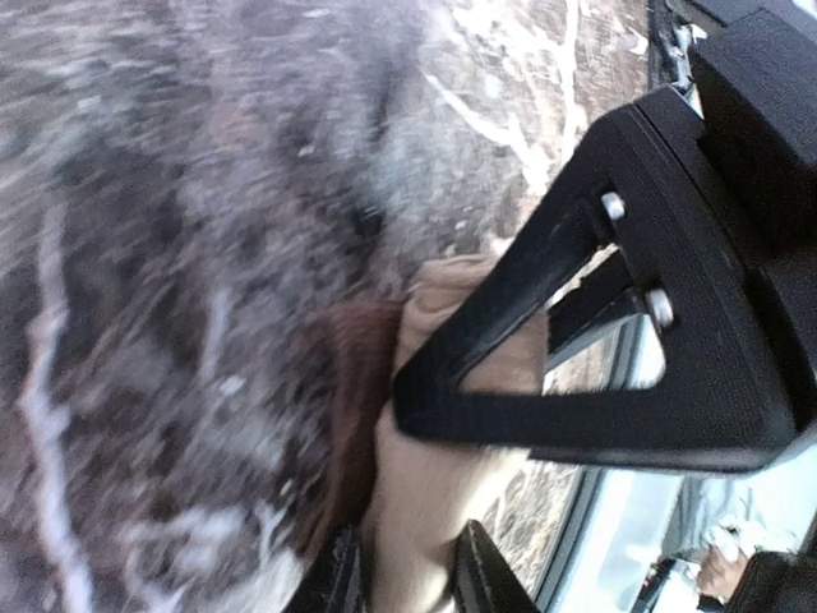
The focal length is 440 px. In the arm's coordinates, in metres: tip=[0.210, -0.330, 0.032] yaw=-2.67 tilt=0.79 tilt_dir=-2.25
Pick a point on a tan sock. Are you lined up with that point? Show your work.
Tan sock: pixel (428, 498)
Where the gripper would land if it went straight down: (407, 536)
Error right in the picture ~ 0.001 m
Error up in the picture ~ 0.013 m
Picture right, in the arm's axes = (cos(yaw), sin(yaw)) = (cos(-2.67), sin(-2.67)) = (-0.891, -0.454)
Picture up, in the arm's axes = (-sin(yaw), cos(yaw)) = (0.454, -0.891)
Move = error right * picture right + error up * picture up = 0.001 * (-0.891, -0.454) + 0.013 * (0.454, -0.891) = (0.005, -0.012) m
New position = tip + move = (0.210, -0.330) + (0.005, -0.012) = (0.215, -0.342) m
Distance to move = sqrt(0.005**2 + (-0.012)**2) = 0.013 m
Lined up (within 0.02 m)? 0.013 < 0.02, so yes
